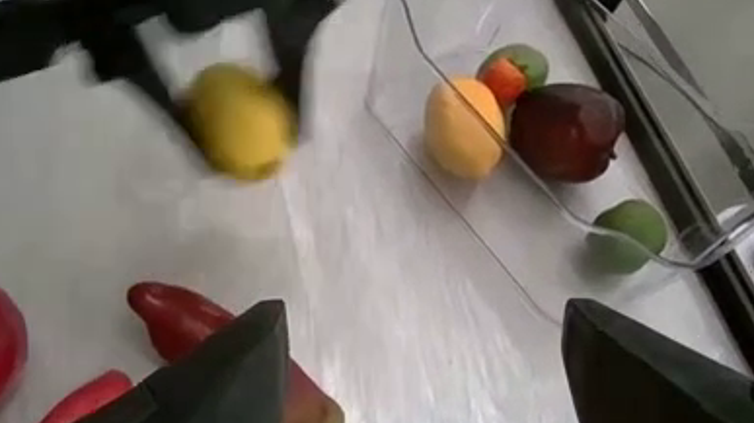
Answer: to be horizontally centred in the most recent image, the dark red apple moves left.
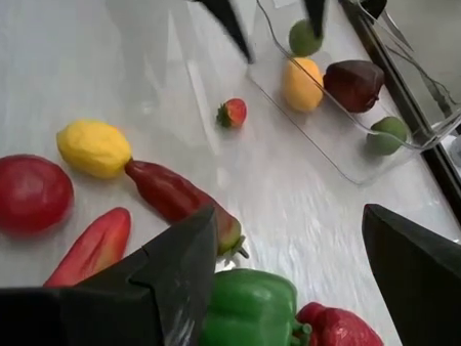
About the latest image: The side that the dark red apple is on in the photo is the left.
